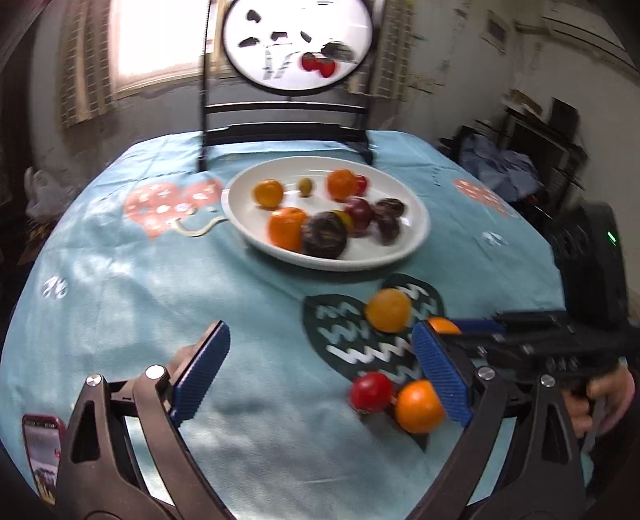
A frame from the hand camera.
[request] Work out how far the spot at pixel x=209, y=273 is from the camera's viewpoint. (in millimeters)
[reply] Approx. 222 mm.
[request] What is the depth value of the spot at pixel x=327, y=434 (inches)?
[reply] Approx. 5.3 in.
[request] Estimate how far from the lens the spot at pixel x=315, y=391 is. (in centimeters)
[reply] Approx. 15.8 cm.
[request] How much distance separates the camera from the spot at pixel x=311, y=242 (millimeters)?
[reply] Approx. 211 mm.
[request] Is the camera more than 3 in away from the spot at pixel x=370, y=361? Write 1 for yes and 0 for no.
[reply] 1
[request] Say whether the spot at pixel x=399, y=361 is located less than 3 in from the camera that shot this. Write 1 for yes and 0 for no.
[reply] 0
